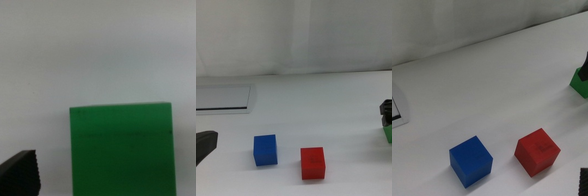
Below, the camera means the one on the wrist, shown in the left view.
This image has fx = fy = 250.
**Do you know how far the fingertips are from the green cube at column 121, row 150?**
Estimated at 1.2 cm.

